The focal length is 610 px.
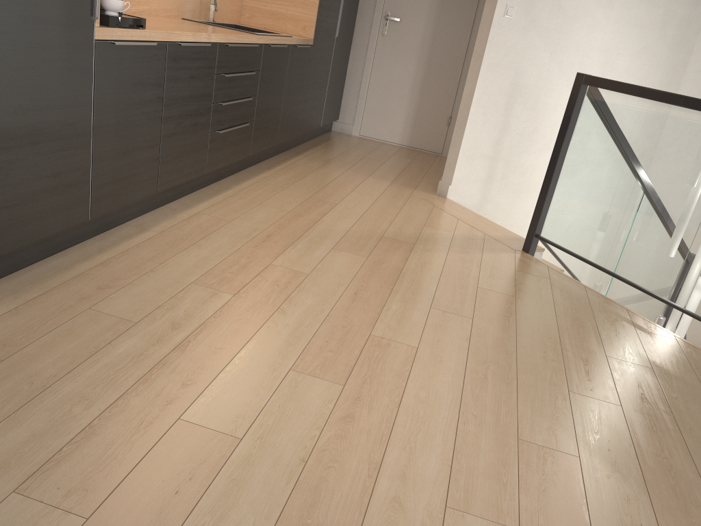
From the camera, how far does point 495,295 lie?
280 centimetres

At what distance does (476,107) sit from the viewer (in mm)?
4103

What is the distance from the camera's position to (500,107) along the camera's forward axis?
4.22 m

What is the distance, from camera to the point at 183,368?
1.81m

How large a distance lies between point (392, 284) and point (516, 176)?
2291 mm

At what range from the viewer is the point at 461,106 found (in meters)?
4.16

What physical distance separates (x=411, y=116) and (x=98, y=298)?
4.22m

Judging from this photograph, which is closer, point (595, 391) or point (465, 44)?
point (595, 391)

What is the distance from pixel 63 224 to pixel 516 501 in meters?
1.83

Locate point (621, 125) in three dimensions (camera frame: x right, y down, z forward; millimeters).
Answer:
(1326, -671, 2966)

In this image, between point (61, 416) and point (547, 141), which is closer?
point (61, 416)

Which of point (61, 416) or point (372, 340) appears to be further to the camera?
point (372, 340)

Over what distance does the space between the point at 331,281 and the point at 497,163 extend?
2298 millimetres

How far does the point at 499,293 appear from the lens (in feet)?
9.29

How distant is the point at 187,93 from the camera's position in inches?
115

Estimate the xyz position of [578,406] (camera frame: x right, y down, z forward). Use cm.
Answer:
(76, 48, 203)

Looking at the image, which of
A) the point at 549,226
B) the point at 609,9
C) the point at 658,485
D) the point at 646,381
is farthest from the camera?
the point at 609,9

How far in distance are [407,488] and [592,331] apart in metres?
1.46

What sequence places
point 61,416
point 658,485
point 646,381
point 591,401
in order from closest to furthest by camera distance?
point 61,416, point 658,485, point 591,401, point 646,381

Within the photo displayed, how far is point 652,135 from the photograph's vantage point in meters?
2.84

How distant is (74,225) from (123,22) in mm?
804

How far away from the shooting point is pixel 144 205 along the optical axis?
2917mm

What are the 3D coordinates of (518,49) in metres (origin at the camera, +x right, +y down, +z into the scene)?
(1.13, -1.43, 4.08)
